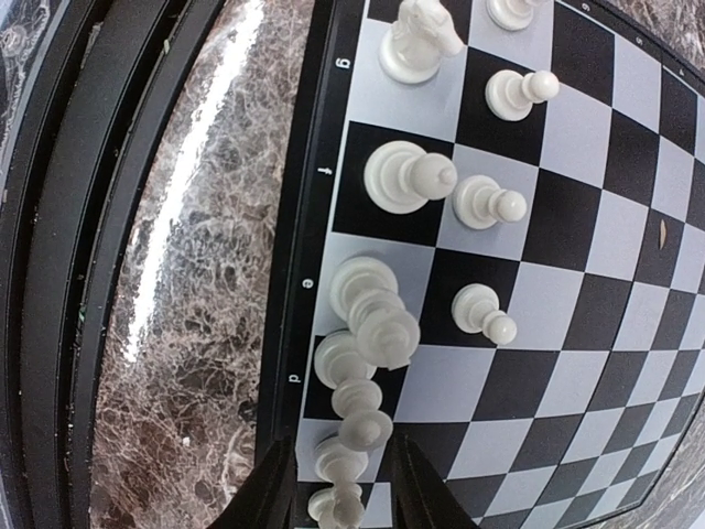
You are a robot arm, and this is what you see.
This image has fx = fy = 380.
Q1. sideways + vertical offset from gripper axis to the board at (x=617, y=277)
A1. 4.3 in to the right, 1.2 in up

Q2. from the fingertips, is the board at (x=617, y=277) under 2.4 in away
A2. no

